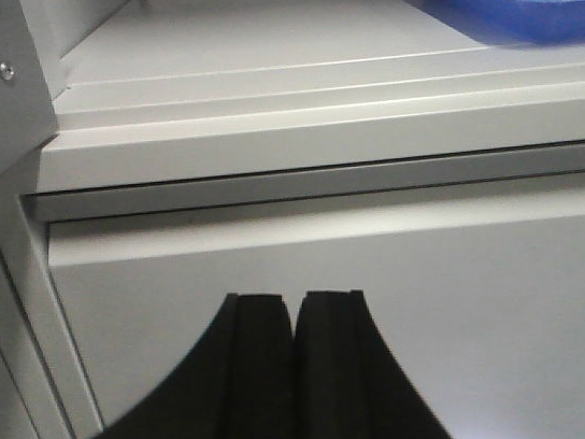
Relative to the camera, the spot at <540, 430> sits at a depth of 386 mm.
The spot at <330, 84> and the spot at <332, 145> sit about 47 mm from each other.
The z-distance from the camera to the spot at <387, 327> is 323 mm.
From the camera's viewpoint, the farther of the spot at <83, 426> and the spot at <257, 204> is the spot at <83, 426>.
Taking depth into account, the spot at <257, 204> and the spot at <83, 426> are 199 mm apart.
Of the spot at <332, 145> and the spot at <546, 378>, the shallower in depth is the spot at <332, 145>.
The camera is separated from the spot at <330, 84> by 292 mm.
